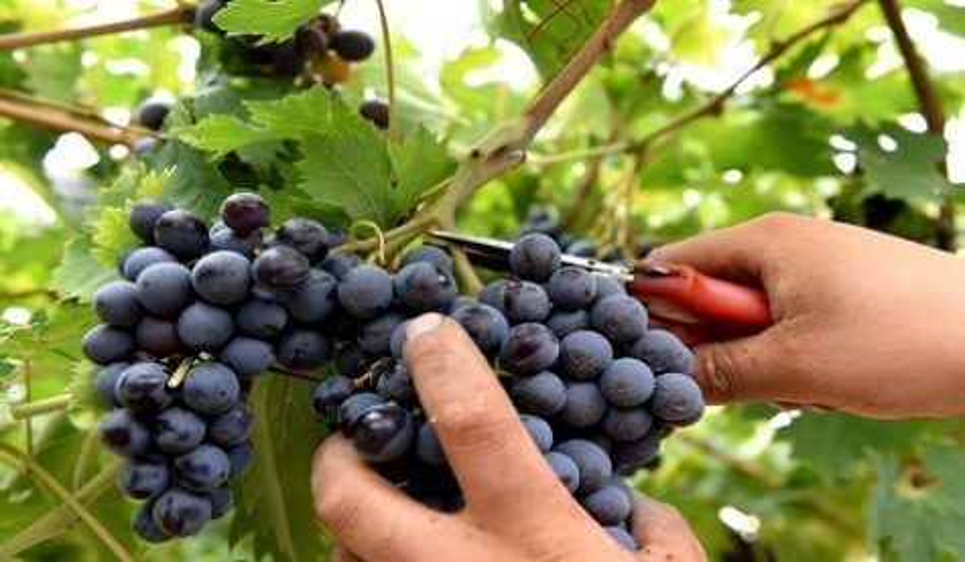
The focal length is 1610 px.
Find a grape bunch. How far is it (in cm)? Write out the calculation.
Pixel: (535, 360)
Endpoints: (332, 343), (701, 404)
Size in pixels = sqrt((701 - 332)^2 + (404 - 343)^2) = 374 px
Physical size ≈ 12.5 cm
Depth = focal length * physical size / size in pixels = 1610 * 12.5 / 374 = 53.8 cm
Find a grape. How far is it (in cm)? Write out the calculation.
Pixel: (382, 433)
Endpoints: (350, 439), (415, 425)
Size in pixels = sqrt((415 - 350)^2 + (439 - 425)^2) = 66 px
Physical size ≈ 2.1 cm
Depth = focal length * physical size / size in pixels = 1610 * 2.1 / 66 = 51.2 cm
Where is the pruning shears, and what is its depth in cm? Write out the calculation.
Pixel: (655, 289)
Endpoints: (431, 232), (768, 321)
Size in pixels = sqrt((768 - 431)^2 + (321 - 232)^2) = 349 px
Physical size ≈ 13.1 cm
Depth = focal length * physical size / size in pixels = 1610 * 13.1 / 349 = 60.4 cm
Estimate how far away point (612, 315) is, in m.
0.546
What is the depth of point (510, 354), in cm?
52.3
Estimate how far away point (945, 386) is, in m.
0.612
